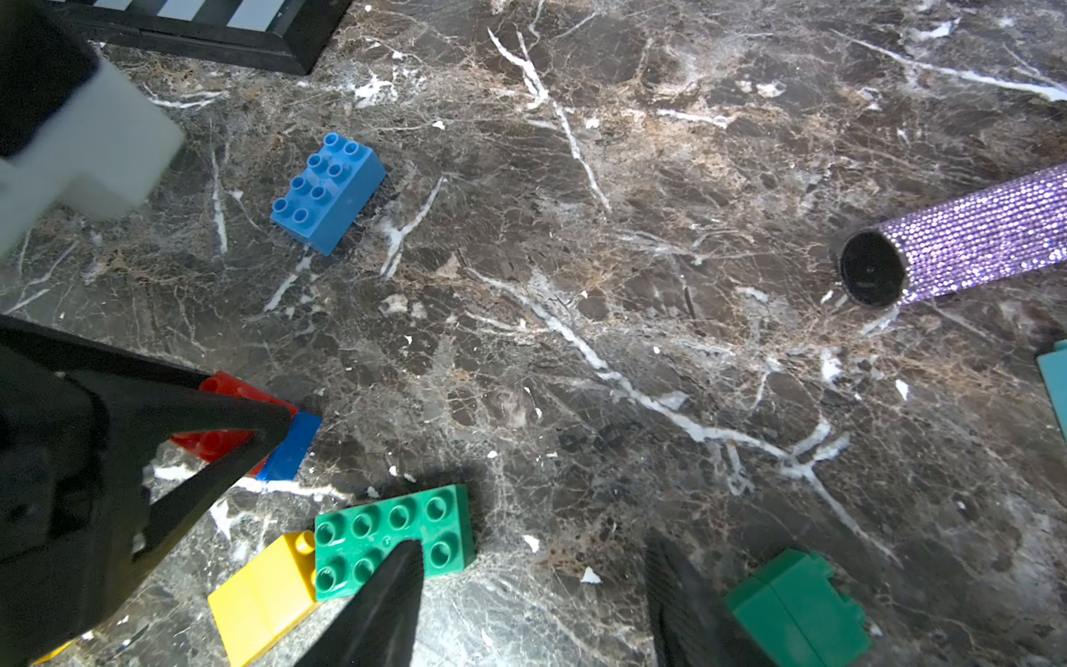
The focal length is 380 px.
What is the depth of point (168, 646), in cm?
17.4
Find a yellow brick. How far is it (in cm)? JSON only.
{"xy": [264, 601], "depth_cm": 16.2}
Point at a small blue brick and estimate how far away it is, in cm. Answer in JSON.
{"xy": [339, 182], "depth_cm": 21.9}
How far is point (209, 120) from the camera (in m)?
0.28
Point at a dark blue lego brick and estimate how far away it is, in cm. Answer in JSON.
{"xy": [283, 464], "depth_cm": 17.8}
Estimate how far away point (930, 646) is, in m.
0.14
